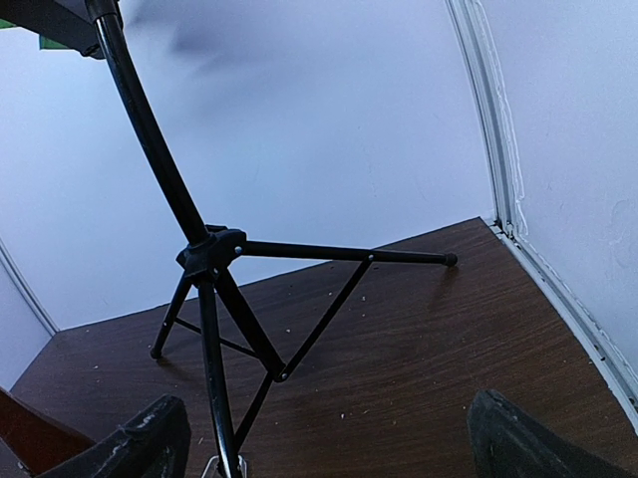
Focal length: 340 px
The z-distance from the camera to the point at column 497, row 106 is 42 cm.
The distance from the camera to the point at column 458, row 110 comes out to 47 cm.
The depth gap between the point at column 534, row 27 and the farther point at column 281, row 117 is 23 cm.
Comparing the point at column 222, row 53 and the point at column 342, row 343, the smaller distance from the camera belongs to the point at column 342, row 343.
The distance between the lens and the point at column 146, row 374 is 45 cm.
